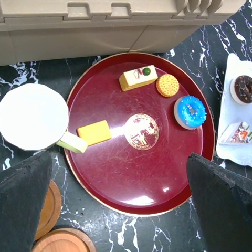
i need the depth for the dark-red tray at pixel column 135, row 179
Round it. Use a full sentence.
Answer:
The photo places the dark-red tray at pixel column 135, row 179 at a depth of 42 cm.
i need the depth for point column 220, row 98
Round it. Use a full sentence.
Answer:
The photo places point column 220, row 98 at a depth of 52 cm.
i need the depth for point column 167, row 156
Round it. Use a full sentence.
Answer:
The photo places point column 167, row 156 at a depth of 45 cm.
